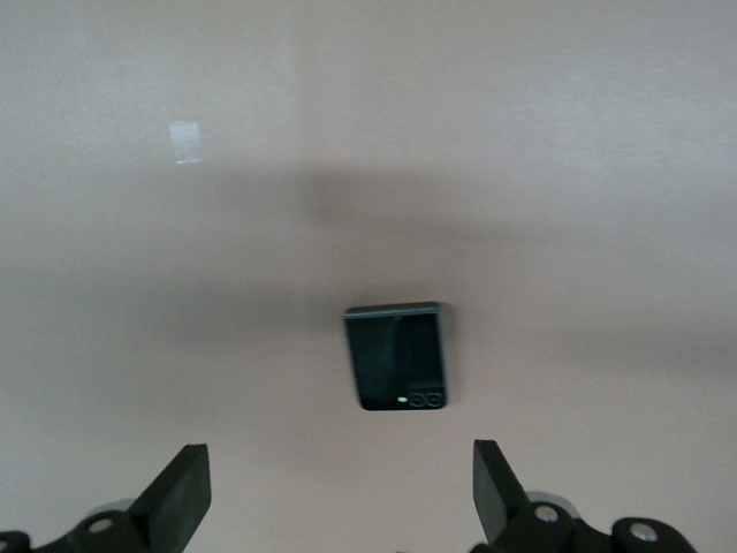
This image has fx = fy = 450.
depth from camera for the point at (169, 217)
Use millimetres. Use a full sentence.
The distance between the lens and the point at (169, 217) is 355 mm.
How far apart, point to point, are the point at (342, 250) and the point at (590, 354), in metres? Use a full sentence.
Between the point at (342, 250) and the point at (590, 354), the distance is 0.195 m.
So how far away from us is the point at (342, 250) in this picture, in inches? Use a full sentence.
Looking through the camera, the point at (342, 250) is about 13.2 in away.
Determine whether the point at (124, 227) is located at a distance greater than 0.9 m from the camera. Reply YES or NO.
NO
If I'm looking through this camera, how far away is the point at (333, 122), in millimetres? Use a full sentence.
The camera is separated from the point at (333, 122) by 311 mm.
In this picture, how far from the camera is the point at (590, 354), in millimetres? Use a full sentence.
From the viewpoint of this photo, the point at (590, 354) is 321 mm away.
